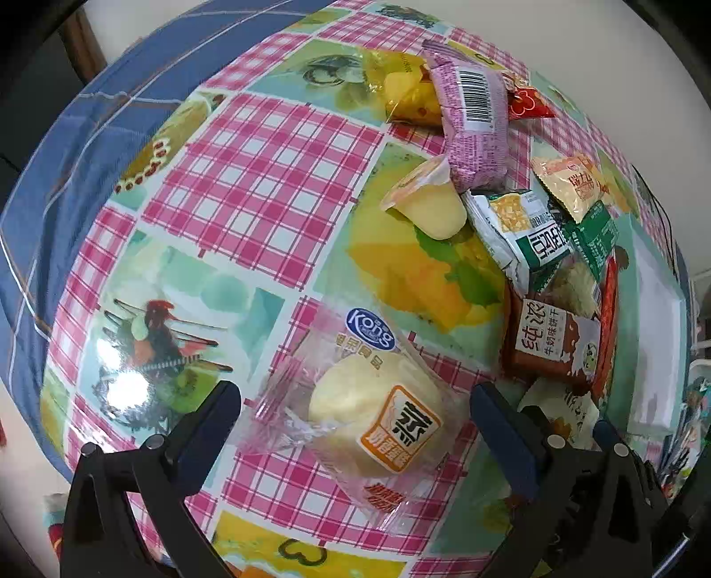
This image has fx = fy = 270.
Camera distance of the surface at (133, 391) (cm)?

about 11.4 centimetres

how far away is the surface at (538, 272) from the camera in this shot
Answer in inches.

about 5.5 inches

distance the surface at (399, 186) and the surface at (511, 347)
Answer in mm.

about 110 millimetres

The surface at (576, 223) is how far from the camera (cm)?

about 15.9 centimetres

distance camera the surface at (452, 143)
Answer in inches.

about 5.2 inches

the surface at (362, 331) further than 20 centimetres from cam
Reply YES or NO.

NO

